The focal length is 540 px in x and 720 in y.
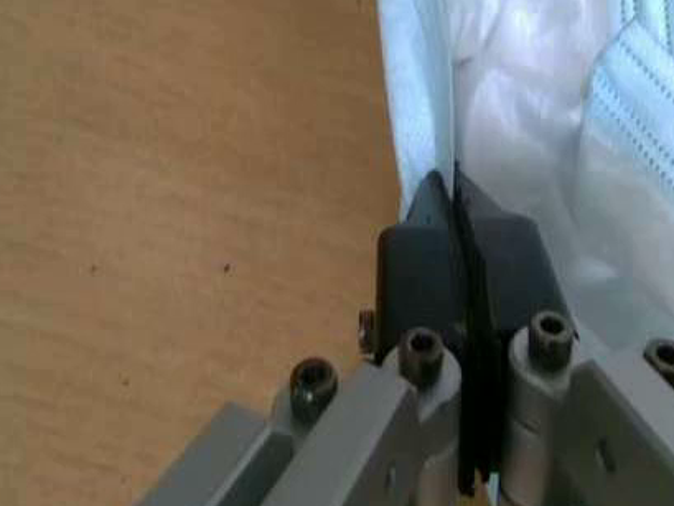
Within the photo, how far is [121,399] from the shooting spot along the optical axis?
0.466ft

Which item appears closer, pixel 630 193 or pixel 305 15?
pixel 630 193

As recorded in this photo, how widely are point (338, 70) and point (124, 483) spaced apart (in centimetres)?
10.0

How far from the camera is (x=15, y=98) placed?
0.554 ft

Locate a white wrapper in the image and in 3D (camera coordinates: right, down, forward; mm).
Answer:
(561, 66), at (61, -38, 137)

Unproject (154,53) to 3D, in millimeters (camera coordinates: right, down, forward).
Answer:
(-56, -46, 168)

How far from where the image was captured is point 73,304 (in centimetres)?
15.0

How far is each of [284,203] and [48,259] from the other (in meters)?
0.065

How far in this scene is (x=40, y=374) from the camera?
0.146m

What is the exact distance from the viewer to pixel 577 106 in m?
0.137

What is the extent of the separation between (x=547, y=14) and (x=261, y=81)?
0.275 ft

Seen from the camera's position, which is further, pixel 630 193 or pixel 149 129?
pixel 149 129

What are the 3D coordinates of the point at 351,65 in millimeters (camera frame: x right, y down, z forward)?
(5, -43, 159)

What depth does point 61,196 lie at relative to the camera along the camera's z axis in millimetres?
159

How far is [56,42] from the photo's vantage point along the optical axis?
0.173 meters

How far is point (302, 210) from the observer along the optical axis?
14.9 cm

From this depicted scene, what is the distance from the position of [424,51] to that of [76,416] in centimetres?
11.1
